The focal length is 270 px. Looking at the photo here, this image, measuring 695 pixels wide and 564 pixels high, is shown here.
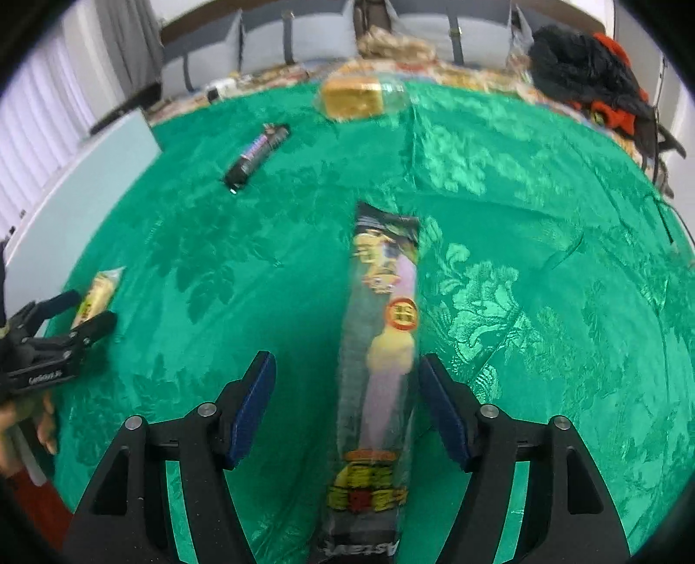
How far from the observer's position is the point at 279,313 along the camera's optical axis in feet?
0.486

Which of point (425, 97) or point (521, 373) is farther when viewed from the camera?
point (425, 97)

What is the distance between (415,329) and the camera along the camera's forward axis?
11.6 centimetres

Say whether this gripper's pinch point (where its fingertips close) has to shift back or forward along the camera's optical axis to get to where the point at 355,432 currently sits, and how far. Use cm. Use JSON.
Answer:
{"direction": "back", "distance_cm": 3.5}

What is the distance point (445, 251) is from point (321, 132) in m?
0.205

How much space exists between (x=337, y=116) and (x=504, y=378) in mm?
296

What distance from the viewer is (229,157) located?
0.872 feet

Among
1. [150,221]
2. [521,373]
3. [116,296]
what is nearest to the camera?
[521,373]

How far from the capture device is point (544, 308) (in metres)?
0.128

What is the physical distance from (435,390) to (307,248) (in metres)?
0.118

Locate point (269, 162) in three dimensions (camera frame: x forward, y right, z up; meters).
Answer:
(0.240, -0.074, 0.125)

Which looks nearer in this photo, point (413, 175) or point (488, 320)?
point (488, 320)

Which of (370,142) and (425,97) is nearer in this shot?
(370,142)

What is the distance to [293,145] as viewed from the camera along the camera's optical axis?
25.4 centimetres

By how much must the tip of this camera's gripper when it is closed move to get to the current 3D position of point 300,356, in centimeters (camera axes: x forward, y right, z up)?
(0.4, -2.3, 0.1)

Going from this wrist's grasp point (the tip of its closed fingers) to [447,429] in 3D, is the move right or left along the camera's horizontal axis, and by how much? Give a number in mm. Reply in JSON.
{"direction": "right", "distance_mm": 33}

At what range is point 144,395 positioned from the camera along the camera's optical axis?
12.6cm

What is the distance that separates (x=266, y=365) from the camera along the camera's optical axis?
0.329ft

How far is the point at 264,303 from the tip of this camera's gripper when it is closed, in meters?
0.060

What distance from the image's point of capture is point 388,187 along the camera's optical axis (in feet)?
0.641

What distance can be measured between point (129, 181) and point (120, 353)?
0.300 m

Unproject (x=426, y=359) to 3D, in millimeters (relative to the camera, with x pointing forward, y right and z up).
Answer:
(103, 33, -29)

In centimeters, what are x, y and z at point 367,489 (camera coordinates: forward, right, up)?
(7.8, 0.9, -7.5)

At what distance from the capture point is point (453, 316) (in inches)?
5.28

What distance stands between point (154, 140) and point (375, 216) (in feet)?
1.366

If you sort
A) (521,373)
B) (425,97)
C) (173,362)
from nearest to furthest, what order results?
(521,373) < (173,362) < (425,97)

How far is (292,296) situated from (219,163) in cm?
21.6
